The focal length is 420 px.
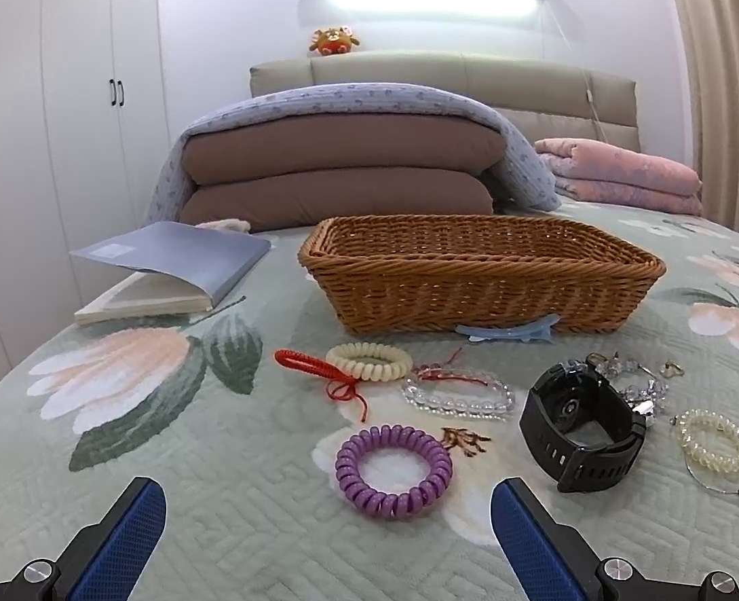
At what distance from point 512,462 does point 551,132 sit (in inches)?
77.35

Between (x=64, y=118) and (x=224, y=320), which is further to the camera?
(x=64, y=118)

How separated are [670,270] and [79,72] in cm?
184.2

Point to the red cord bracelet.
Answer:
(319, 372)

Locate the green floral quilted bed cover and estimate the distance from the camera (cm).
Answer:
[218,577], 12.4 cm

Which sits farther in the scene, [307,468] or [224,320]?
[224,320]

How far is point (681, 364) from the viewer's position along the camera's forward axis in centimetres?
25.5

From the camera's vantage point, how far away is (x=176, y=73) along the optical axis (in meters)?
1.82

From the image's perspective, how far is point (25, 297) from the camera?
3.074 ft

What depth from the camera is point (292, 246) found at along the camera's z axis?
2.080ft

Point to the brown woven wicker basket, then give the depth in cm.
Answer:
(480, 267), 26.1 cm

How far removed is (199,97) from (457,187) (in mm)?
1716

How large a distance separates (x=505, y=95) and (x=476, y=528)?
6.472 ft

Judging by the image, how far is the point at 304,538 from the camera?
5.66 inches

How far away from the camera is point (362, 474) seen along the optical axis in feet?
0.58

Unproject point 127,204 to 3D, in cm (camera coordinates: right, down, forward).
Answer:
(-100.7, -44.7, 154.3)

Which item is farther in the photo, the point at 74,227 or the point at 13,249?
the point at 74,227

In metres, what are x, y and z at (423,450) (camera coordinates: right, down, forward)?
(0.026, 0.069, 0.185)

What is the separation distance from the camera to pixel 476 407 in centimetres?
22.5

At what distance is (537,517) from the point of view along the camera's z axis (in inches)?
3.25
